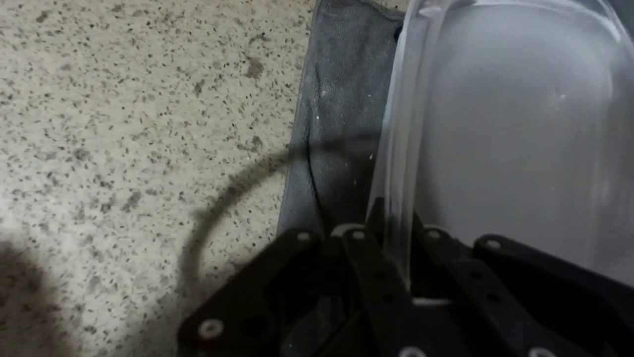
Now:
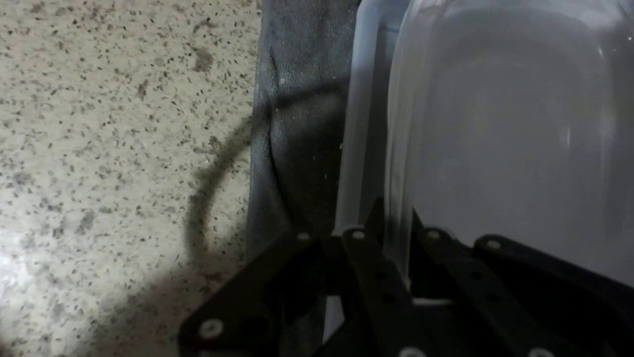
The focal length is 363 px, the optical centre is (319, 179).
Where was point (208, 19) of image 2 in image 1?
[263, 33]
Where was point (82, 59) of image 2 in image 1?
[150, 55]
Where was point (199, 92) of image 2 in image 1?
[248, 95]
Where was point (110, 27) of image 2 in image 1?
[178, 30]
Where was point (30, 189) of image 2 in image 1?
[87, 165]
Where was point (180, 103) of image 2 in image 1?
[230, 103]
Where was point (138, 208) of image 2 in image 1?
[181, 194]
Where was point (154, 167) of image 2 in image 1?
[200, 158]
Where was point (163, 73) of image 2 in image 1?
[219, 75]
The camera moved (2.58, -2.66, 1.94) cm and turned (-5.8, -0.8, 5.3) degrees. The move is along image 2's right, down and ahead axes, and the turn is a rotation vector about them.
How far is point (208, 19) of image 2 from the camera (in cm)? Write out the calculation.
In image 1: (263, 33)
Lens distortion: small
Without the rotation = (263, 33) rotated by (5.8, 0.8, -5.3) degrees = (250, -5)
Disparity in x = 250 − 208 = 42 px
Pixels from centre = 250 − 319 = -69 px
Depth = (focal length × move right − pixels from centre × move ahead) ÷ disparity = (363 × 2.58 − (-69) × 1.94) ÷ 42 = (936.54 − (-133.86)) ÷ 42 = 1070.4 ÷ 42 = 25.5 cm
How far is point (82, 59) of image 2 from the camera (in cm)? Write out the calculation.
In image 1: (150, 55)
Lens distortion: small
Without the rotation = (150, 55) rotated by (5.8, 0.8, -5.3) degrees = (137, 30)
Disparity in x = 137 − 82 = 55 px
Pixels from centre = 137 − 319 = -182 px
Depth = (focal length × move right − pixels from centre × move ahead) ÷ disparity = (363 × 2.58 − (-182) × 1.94) ÷ 55 = (936.54 − (-353.08)) ÷ 55 = 1289.62 ÷ 55 = 23.4 cm
